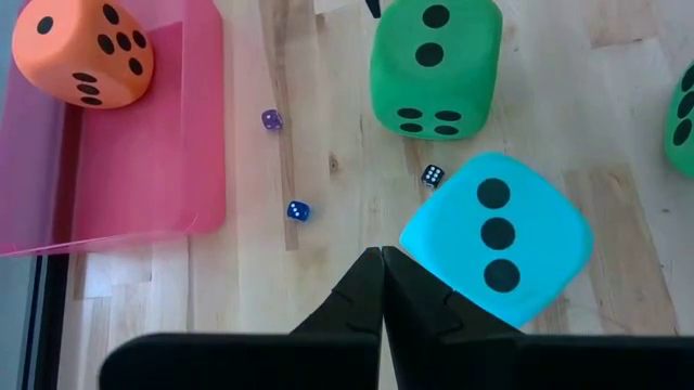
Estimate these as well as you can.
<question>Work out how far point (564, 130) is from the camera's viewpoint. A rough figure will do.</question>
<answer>roughly 10 inches</answer>
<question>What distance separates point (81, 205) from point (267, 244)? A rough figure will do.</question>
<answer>roughly 8 inches</answer>
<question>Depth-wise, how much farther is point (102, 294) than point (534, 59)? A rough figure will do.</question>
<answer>roughly 2 inches</answer>
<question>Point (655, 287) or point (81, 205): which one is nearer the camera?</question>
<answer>point (655, 287)</answer>
